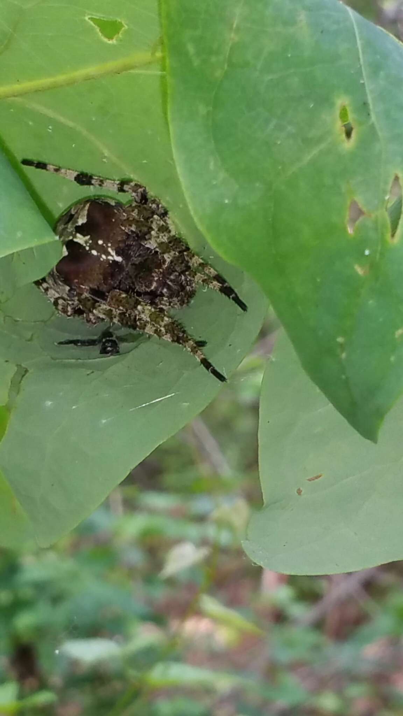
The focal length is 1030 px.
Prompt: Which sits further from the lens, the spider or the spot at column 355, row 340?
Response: spider

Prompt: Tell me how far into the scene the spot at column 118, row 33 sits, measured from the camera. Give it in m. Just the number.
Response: 0.096

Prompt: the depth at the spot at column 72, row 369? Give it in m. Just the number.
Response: 0.115

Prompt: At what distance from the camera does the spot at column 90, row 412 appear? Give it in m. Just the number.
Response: 0.111

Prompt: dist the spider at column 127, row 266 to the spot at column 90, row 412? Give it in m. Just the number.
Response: 0.033

